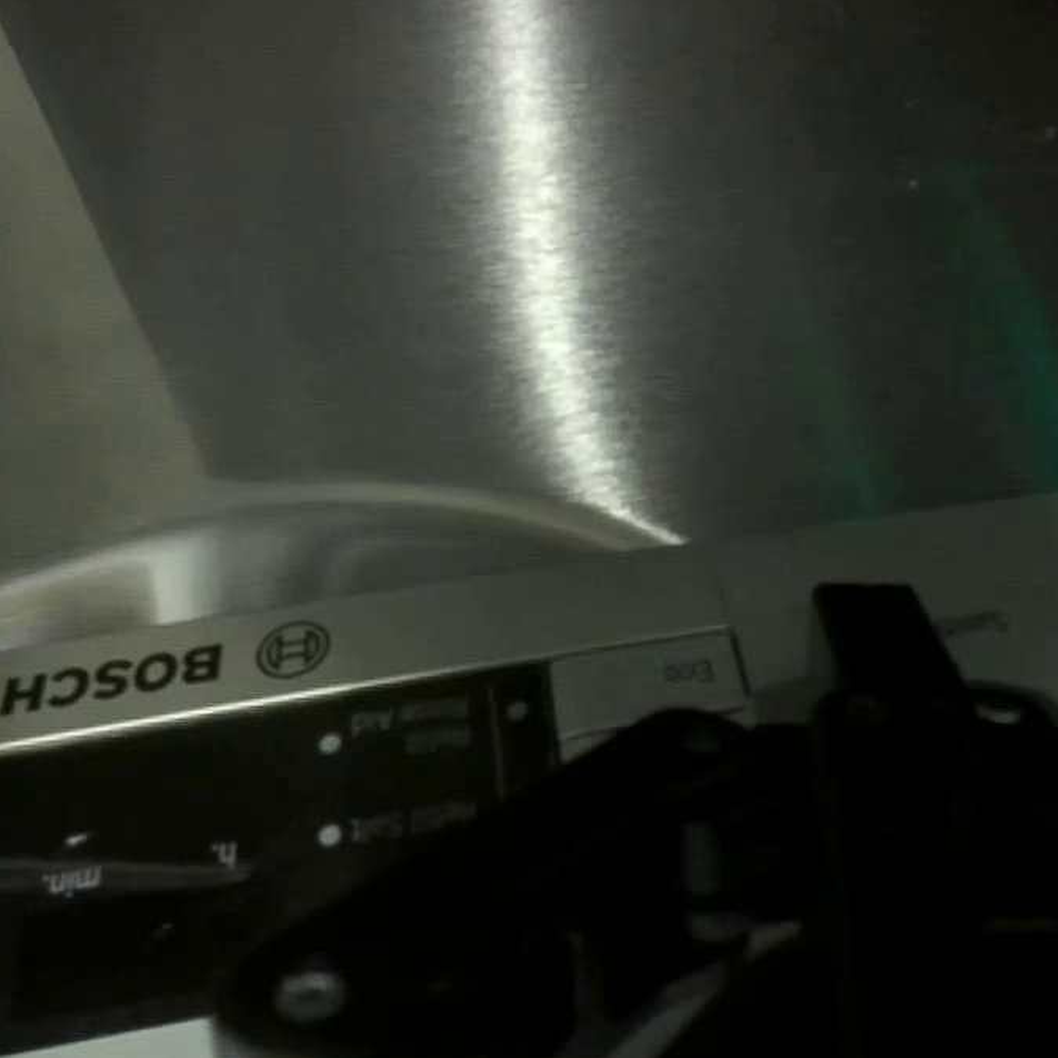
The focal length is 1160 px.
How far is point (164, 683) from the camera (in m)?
0.182
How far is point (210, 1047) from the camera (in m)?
0.078
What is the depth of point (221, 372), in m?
0.273
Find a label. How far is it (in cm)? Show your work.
Pixel: (55, 689)
Edges: (2, 697), (222, 661)
Apparent size = √((222 - 2)² + (697 - 661)²) = 223 px
True size ≈ 3.4 cm
Depth = focal length × true size / apparent size = 1160 × 3.4 / 223 = 17.7 cm
